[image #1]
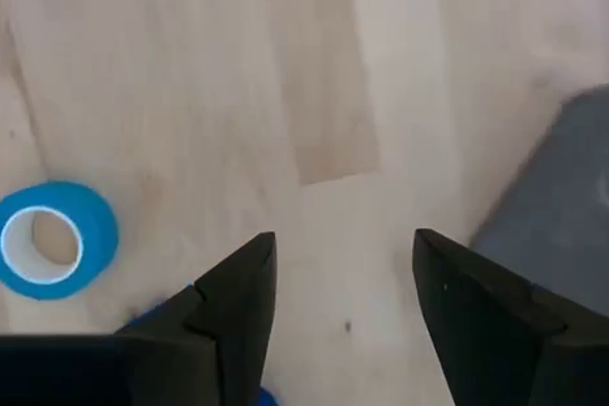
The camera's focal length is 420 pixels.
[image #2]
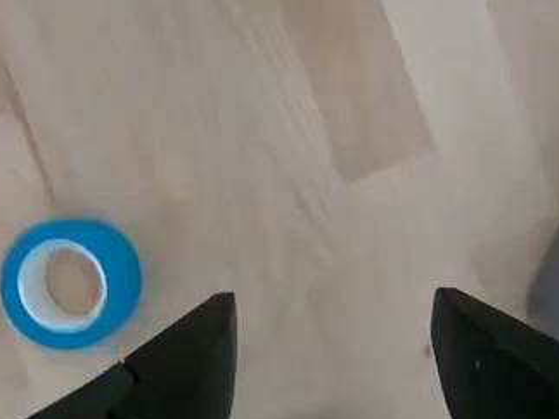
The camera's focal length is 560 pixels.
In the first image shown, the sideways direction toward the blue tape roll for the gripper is left.
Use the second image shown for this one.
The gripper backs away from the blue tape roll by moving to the right.
